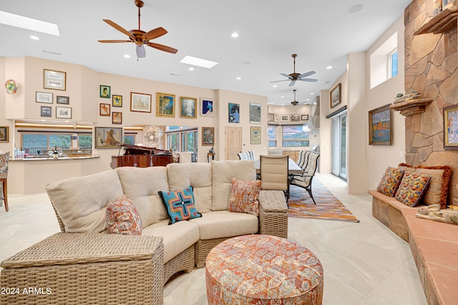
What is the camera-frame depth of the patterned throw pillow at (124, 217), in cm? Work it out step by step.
Edges: (124, 195), (124, 234)
Actual span across the view ≈ 30.2 cm
Apparent span = 234 - 195 = 39 px
Focal length ≈ 220 px
Distance = focal length * actual span / apparent span = 220 * 30.2 / 39 = 170.4 cm
